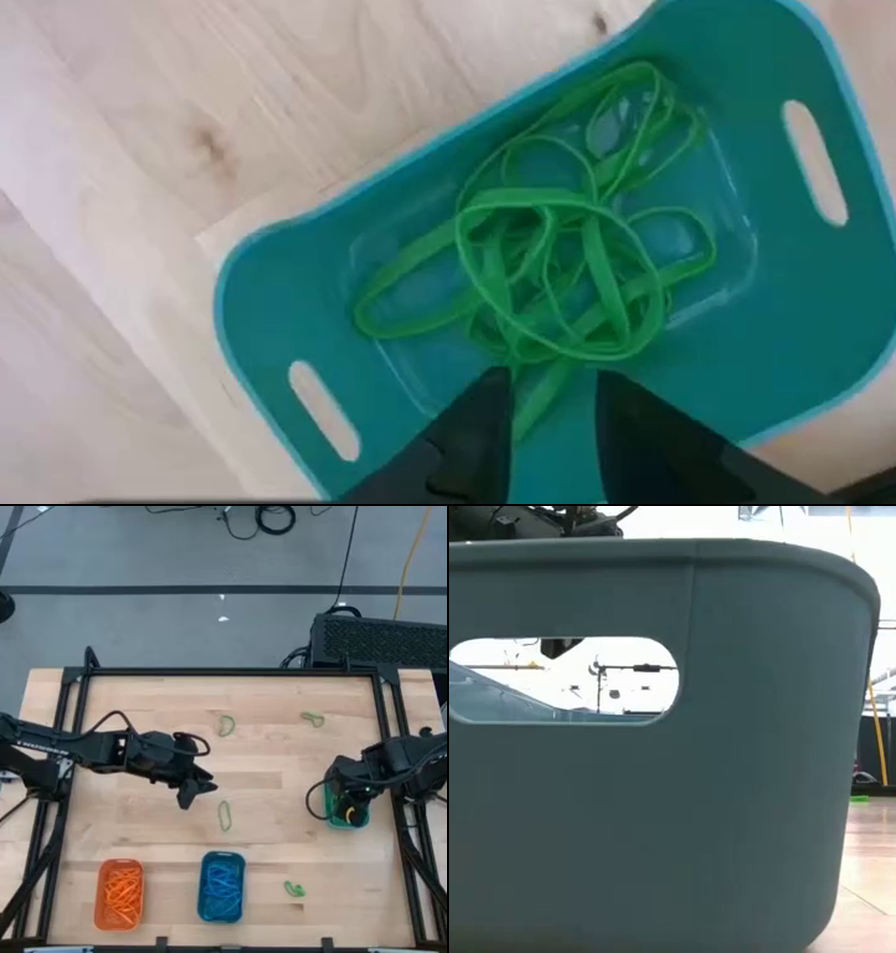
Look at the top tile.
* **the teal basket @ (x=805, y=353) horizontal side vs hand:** Right.
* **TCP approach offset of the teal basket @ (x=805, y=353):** 0.03 m.
